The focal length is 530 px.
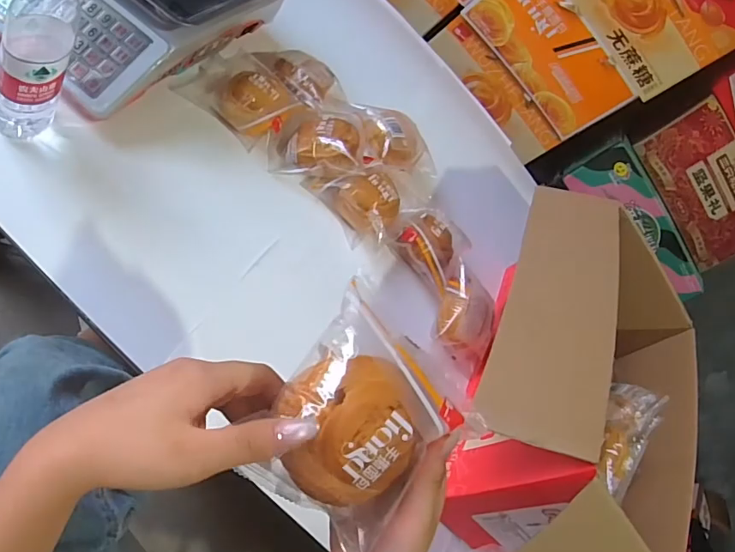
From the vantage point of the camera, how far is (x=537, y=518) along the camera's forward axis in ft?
1.58

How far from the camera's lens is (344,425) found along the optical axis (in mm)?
243

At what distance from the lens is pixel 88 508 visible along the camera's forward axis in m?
0.26

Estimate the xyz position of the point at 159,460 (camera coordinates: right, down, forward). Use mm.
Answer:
(-89, 80, 206)

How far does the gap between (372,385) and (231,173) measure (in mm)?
377

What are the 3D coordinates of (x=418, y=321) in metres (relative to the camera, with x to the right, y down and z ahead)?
(0.062, 0.053, 0.639)

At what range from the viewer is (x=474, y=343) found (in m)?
0.65

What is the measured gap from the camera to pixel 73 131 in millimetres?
453

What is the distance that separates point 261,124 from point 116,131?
0.522 ft

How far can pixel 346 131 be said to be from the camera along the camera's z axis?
60.5 cm

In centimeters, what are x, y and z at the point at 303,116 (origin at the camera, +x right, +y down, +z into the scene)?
(-6.9, -19.2, 61.3)

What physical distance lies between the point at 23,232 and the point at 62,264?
48 mm

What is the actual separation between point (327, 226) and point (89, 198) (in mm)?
272

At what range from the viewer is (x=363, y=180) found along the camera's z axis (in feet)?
1.99

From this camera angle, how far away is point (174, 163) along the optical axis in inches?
20.35

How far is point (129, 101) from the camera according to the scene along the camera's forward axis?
474 mm
